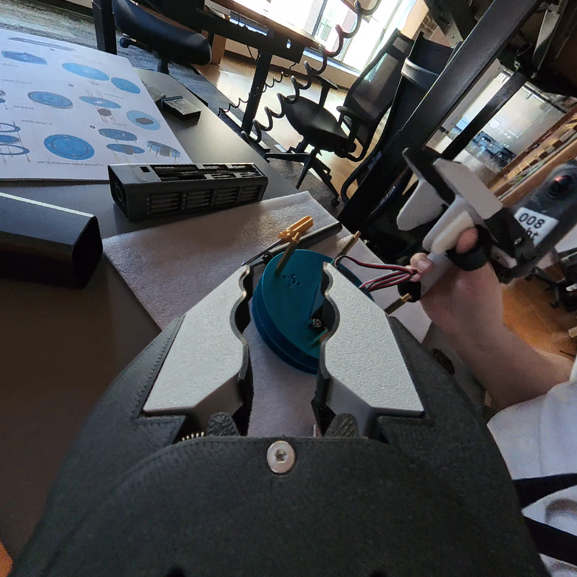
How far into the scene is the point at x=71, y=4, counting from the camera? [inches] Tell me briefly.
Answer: Looking through the camera, the point at x=71, y=4 is about 79.6 inches away.
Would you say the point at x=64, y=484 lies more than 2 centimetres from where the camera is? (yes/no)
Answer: yes
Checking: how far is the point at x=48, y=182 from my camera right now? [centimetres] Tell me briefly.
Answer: The estimated depth of the point at x=48, y=182 from the camera is 22.4 centimetres.
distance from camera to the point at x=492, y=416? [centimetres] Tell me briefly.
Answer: The distance between the lens and the point at x=492, y=416 is 29.4 centimetres.
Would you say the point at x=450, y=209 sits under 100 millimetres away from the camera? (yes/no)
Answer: no
